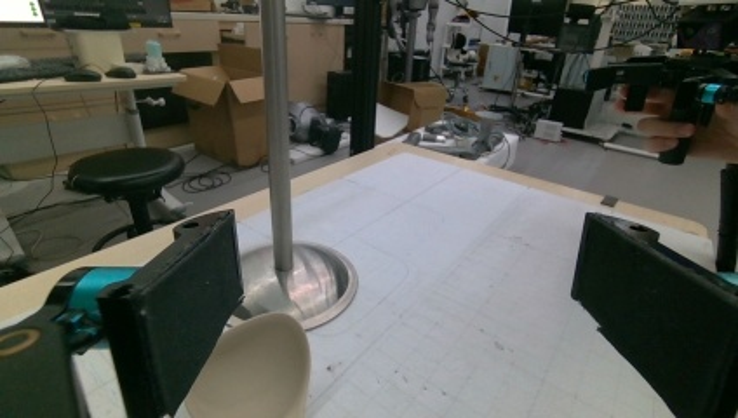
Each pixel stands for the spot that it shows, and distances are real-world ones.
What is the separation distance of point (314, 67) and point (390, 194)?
301.8 cm

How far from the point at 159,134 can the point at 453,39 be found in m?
3.40

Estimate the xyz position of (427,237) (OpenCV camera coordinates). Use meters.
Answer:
(0.074, 0.036, 0.481)

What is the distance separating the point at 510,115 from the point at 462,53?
126.1cm

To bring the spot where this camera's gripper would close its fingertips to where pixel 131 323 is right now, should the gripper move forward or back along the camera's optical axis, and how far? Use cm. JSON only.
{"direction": "back", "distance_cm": 6.2}

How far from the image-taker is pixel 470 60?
4.61m

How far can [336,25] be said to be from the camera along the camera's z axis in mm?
3390

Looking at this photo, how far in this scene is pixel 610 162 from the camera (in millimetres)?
2895

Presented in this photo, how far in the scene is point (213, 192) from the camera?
2.05 metres

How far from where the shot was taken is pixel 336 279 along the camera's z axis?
38.6 cm

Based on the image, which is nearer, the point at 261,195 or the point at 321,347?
the point at 321,347

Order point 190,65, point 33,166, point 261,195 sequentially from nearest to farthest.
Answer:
point 261,195 < point 33,166 < point 190,65

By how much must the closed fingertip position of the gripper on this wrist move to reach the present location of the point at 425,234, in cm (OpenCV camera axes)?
(6.3, 2.5, 37.6)

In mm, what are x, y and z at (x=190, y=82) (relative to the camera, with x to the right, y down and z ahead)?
(-1028, -727, 2163)

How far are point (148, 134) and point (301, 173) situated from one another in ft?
3.53

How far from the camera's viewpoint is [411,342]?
32.3 cm

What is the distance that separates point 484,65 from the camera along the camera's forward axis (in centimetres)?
489.4

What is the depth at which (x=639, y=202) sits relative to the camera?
224.6 centimetres

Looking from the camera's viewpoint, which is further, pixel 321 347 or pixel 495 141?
pixel 495 141

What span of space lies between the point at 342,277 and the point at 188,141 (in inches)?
106.22

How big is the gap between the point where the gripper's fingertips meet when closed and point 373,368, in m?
0.22

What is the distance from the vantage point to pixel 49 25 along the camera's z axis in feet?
4.49

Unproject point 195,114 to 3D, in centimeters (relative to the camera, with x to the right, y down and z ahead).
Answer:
(-111.4, -61.0, 241.7)

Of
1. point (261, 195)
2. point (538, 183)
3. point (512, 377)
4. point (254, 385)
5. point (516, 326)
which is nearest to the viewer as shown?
point (254, 385)

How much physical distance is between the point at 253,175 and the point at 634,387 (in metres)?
2.22

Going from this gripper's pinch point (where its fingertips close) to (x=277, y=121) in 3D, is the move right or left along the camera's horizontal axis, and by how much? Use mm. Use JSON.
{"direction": "left", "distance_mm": 84}

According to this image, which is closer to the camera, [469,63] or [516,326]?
[516,326]
